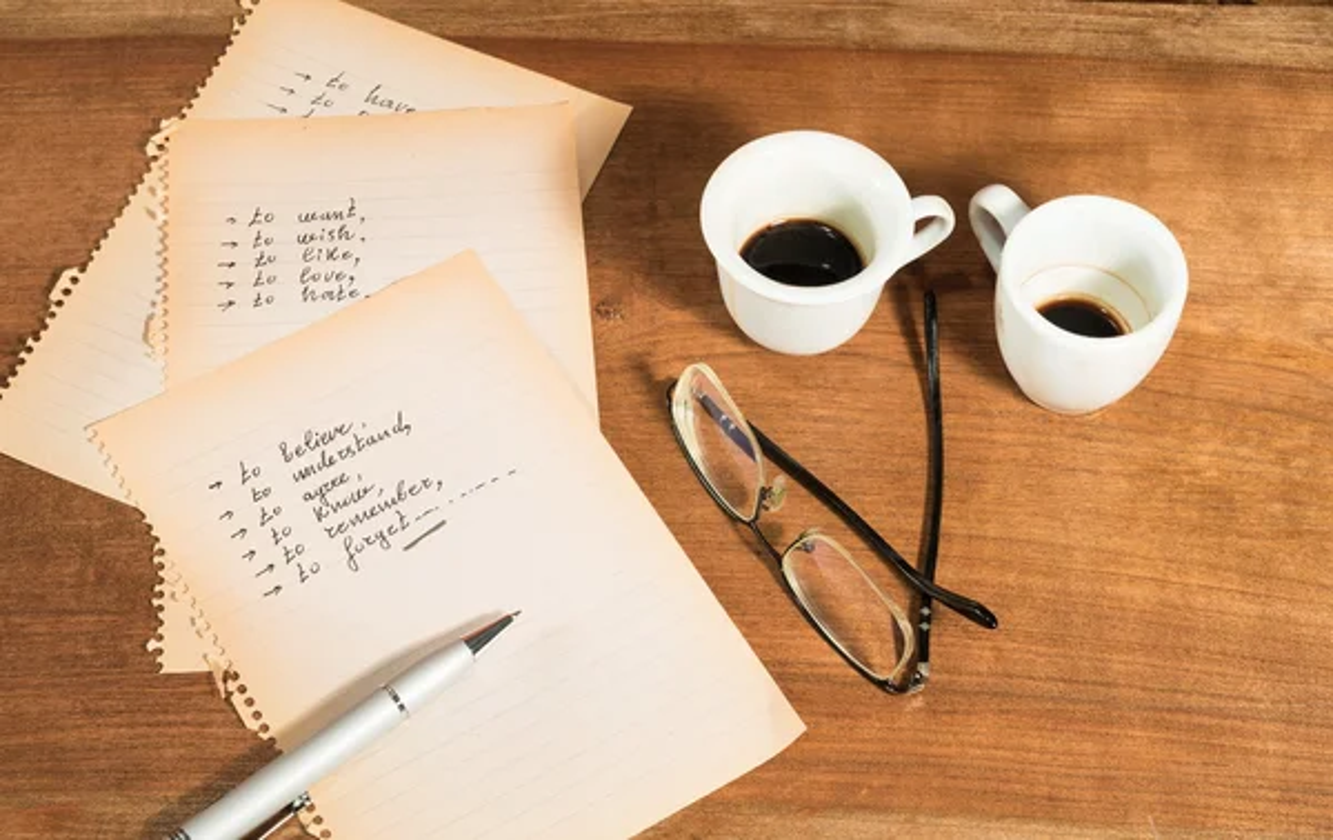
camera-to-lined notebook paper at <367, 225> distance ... 70.7 centimeters
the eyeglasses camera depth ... 64.5 centimeters
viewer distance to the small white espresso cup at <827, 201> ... 67.2 centimeters
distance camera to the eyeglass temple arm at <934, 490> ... 66.1 centimeters
